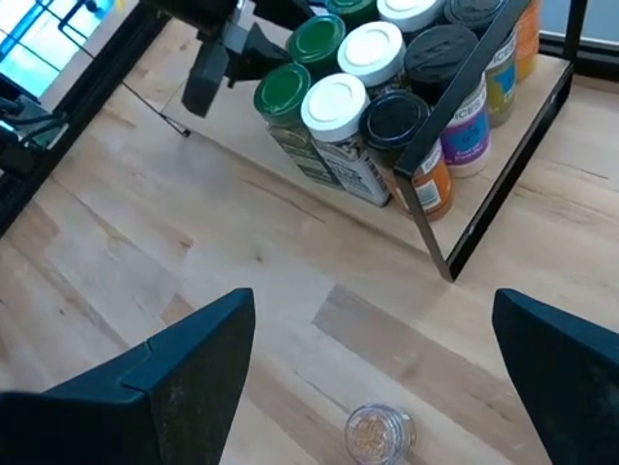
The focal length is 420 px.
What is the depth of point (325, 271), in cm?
39.7
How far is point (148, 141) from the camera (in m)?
0.581
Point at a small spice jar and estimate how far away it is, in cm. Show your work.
Location: (373, 49)
Edges: (343, 71), (404, 48)
Apparent size = √((404 - 343)² + (71 - 48)²) = 65 px
Physical size ≈ 4.2 cm
Distance = focal length × physical size / apparent size = 420 × 4.2 / 65 = 27.1 cm
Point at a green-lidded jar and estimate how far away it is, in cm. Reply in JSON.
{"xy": [284, 85], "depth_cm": 29.1}
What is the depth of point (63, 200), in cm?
60.1
